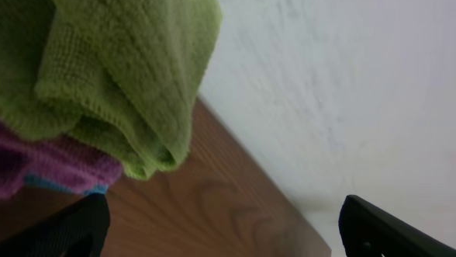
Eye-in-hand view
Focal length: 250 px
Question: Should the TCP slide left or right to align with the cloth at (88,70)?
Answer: Left

